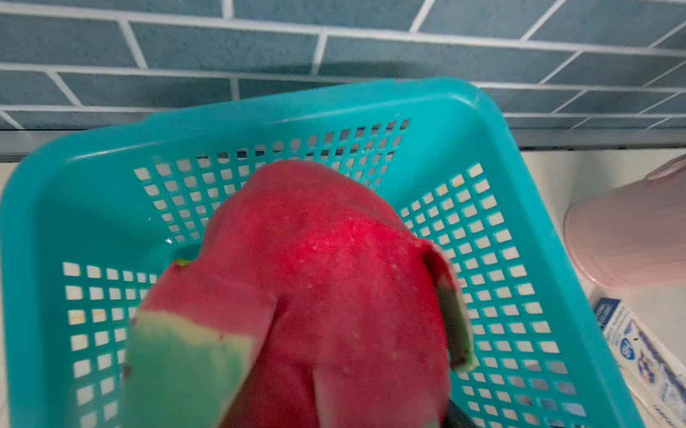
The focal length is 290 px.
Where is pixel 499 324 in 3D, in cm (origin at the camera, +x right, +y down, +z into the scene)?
(10.4, 7.1, 20.7)

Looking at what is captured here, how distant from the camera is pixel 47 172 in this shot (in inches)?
4.34

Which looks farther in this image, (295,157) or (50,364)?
(295,157)

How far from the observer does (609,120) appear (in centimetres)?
39.7

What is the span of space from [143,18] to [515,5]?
0.23m

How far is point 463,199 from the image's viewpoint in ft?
0.72

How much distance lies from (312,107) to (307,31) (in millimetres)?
70

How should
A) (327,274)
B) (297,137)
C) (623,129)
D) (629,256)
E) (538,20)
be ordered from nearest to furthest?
(327,274) < (297,137) < (538,20) < (629,256) < (623,129)

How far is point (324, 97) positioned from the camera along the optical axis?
0.16 meters

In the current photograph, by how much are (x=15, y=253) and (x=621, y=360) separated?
0.43m

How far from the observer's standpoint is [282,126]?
0.15 metres

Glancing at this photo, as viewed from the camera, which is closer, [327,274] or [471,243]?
[327,274]

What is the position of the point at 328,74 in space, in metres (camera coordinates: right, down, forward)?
(-0.013, -0.102, 0.236)

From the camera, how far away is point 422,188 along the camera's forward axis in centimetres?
23.5

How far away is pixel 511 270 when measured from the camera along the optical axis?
0.20 meters

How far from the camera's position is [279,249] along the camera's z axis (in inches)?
2.55

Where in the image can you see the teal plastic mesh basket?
(33, 221)

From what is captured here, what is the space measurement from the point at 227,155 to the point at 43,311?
0.11 meters
